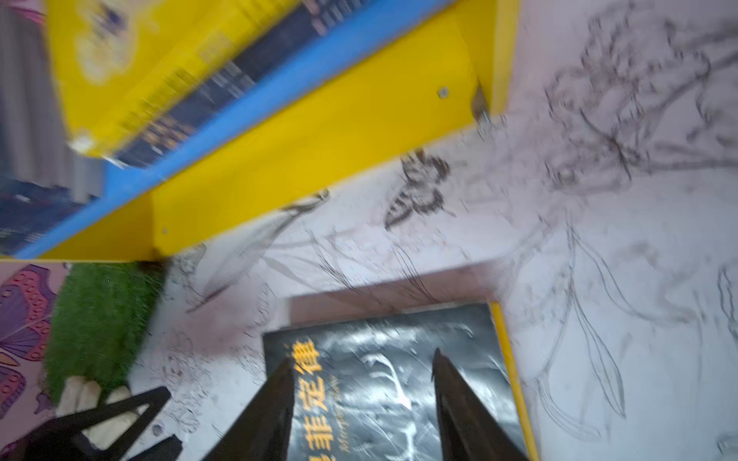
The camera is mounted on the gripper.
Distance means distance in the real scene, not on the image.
distance between point (x=422, y=251) and point (x=309, y=327)	0.123 meters.
point (x=527, y=151) farther than point (x=272, y=63) by	0.081 meters.
point-to-point distance point (x=272, y=63)–point (x=271, y=320)	0.258 meters.
distance from camera to point (x=422, y=251)	0.242 meters.
point (x=309, y=327) depth (from camera)	0.240 meters.
point (x=310, y=399) / point (x=527, y=151) distance	0.277 meters.
